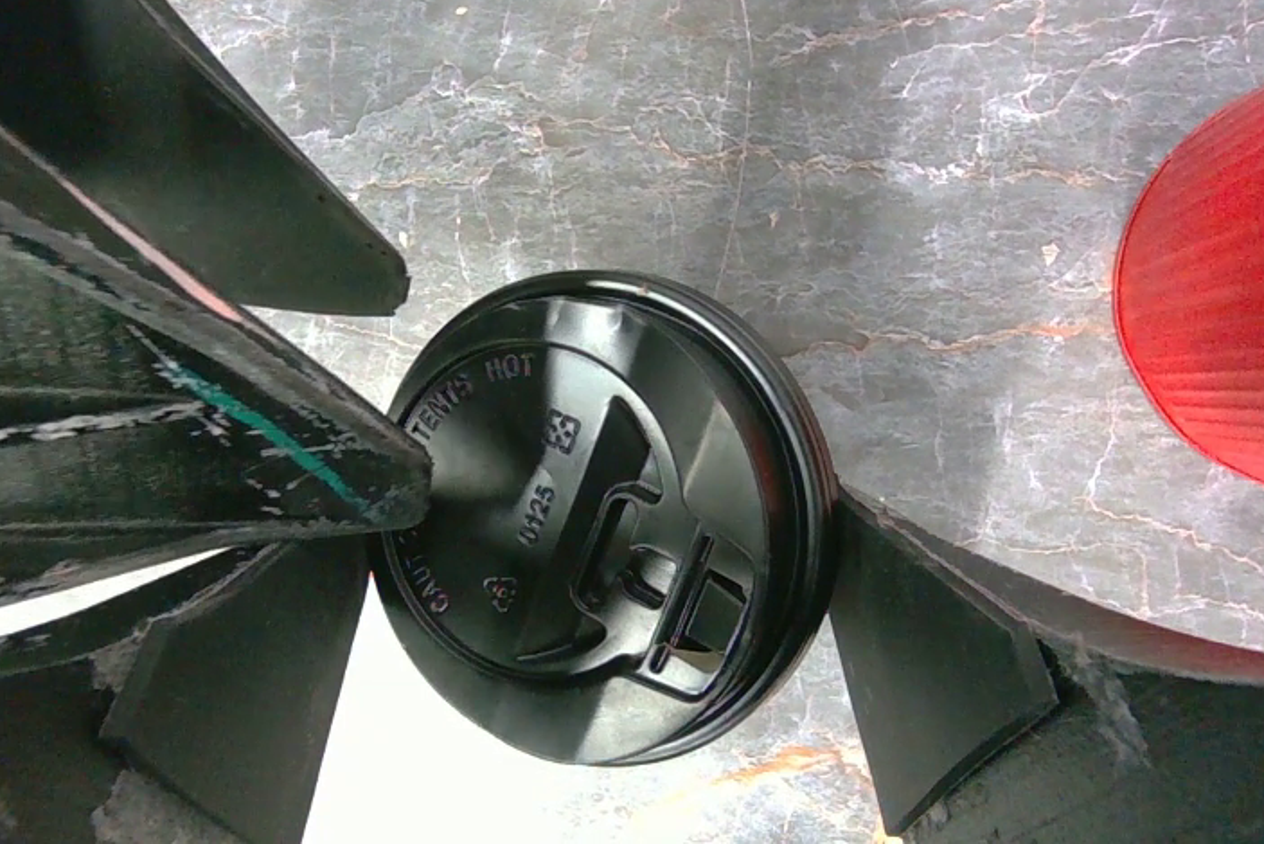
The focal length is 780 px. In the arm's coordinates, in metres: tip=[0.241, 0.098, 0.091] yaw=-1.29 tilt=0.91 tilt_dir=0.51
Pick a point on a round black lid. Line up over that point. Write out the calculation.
Round black lid: pixel (606, 578)
Where the gripper would land: (592, 502)
Gap right in the picture ≈ 0.009 m
Gap up in the picture ≈ -0.010 m
Picture right, in the arm's axes = (cos(yaw), sin(yaw)) = (cos(-1.29), sin(-1.29)) = (0.277, -0.961)
Picture up, in the arm's axes = (-sin(yaw), cos(yaw)) = (0.961, 0.277)
Move = gap right × picture right + gap up × picture up = 0.009 × (0.277, -0.961) + (-0.010) × (0.961, 0.277) = (-0.007, -0.011) m
Goal = tip + move = (0.241, 0.098) + (-0.007, -0.011) = (0.234, 0.087) m
Distance to move = √((-0.007)² + (-0.011)²) = 0.013 m
Lined up before the move (within 0.02 m)? 0.013 < 0.02, so yes
